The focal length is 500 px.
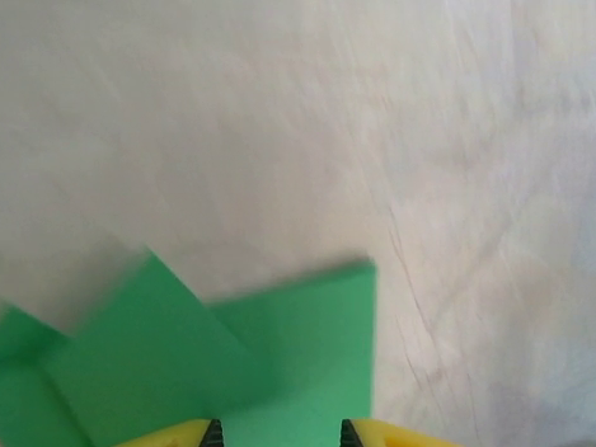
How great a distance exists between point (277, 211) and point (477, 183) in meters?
0.071

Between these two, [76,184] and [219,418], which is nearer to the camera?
[76,184]

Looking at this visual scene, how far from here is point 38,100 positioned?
64 millimetres

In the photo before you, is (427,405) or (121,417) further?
(427,405)

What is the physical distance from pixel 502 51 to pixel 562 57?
0.038m

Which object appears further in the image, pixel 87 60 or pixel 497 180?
pixel 497 180

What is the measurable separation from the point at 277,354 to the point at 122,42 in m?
0.063

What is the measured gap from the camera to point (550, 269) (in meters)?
0.185

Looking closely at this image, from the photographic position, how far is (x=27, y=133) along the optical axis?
6.4 cm

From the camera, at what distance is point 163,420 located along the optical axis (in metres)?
0.084

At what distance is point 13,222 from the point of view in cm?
6.4

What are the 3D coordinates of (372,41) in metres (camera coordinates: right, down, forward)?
(0.015, -0.037, 0.104)

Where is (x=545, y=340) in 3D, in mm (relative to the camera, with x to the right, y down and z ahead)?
(96, 46, 194)

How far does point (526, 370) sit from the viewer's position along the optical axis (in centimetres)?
18.7

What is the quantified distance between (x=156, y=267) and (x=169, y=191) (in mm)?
12

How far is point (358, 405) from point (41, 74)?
9.8cm

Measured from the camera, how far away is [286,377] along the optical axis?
4.00 inches

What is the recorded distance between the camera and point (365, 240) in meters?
0.112

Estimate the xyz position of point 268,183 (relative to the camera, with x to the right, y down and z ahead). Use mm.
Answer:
(-5, -7, 92)

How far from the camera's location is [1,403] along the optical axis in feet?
0.216

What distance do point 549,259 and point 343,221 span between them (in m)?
0.112

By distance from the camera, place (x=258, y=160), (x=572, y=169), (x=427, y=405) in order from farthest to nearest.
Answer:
(x=572, y=169) → (x=427, y=405) → (x=258, y=160)

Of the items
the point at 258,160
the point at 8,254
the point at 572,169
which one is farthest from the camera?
the point at 572,169
